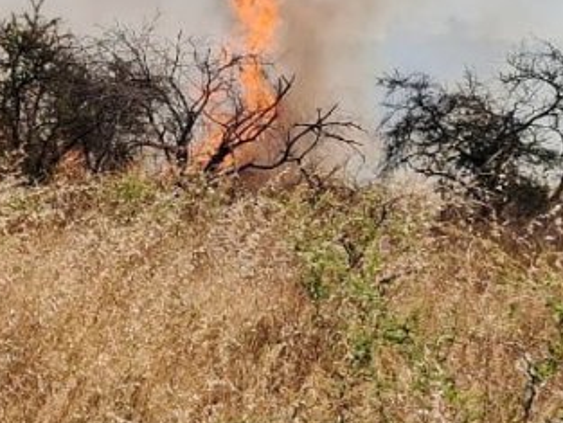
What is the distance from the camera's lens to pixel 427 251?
21.3 ft

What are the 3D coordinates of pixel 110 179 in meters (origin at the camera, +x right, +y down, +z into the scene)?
(-1.78, -0.34, 10.73)

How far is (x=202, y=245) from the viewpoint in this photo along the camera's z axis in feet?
21.9

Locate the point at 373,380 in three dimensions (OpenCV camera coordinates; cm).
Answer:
(35, 65, 405)

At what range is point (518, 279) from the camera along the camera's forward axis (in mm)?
6018

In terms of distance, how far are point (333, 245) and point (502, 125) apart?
306 inches

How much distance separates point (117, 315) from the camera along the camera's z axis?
16.2 ft

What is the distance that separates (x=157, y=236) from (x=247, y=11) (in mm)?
13929

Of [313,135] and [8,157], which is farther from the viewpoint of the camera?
[313,135]

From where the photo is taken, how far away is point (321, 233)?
634 cm

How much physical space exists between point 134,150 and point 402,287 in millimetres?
9545

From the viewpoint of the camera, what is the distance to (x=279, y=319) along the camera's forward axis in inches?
206

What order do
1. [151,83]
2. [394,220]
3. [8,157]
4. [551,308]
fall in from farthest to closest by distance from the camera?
1. [151,83]
2. [8,157]
3. [394,220]
4. [551,308]

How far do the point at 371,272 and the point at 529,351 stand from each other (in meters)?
0.92

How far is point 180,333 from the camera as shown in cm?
478

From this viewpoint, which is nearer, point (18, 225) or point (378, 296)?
point (378, 296)

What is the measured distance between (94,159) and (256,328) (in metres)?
9.74

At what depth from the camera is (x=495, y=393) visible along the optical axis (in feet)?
13.5

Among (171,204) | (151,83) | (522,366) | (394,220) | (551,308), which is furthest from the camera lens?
(151,83)

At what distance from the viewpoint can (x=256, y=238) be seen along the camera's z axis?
251 inches

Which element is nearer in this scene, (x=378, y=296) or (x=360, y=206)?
(x=378, y=296)

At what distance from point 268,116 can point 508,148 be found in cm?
501

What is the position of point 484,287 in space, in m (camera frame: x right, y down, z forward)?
(1.25, 0.46, 6.44)
